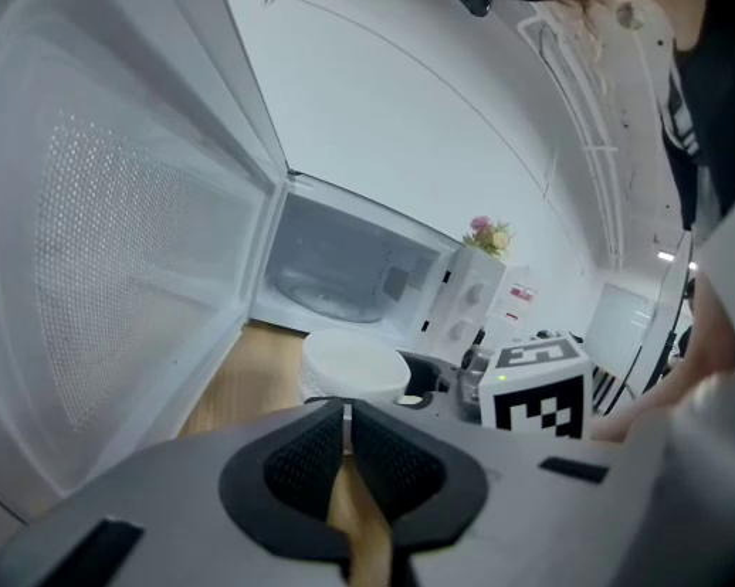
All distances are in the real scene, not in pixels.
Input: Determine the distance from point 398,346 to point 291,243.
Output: About 38.1 centimetres apart.
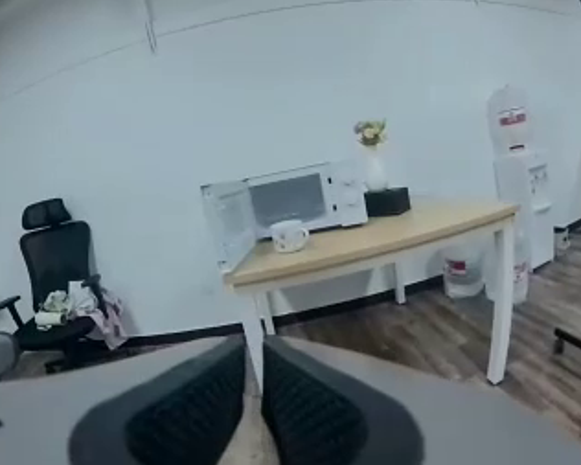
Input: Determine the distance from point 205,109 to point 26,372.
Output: About 237.3 centimetres apart.
